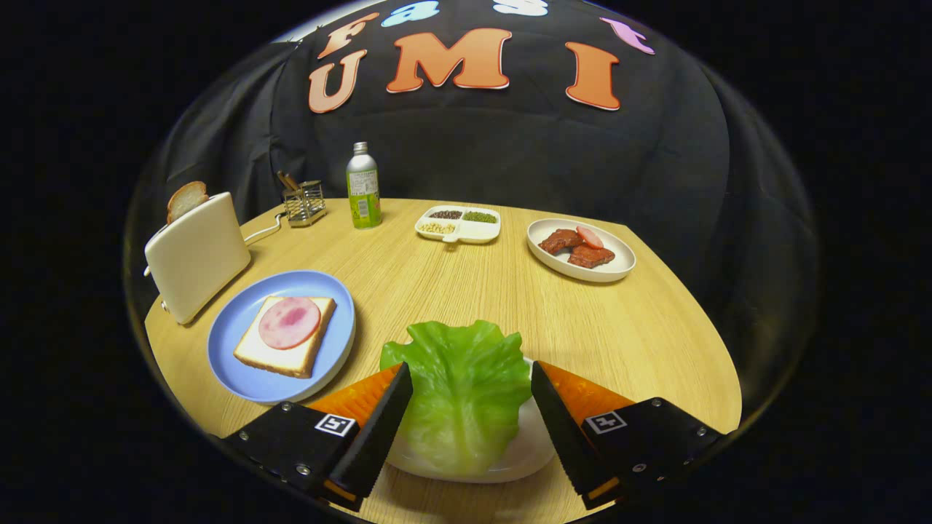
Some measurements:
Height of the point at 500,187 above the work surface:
4.5 cm
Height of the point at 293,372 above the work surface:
1.7 cm
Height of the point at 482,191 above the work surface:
2.8 cm
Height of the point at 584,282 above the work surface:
0.0 cm
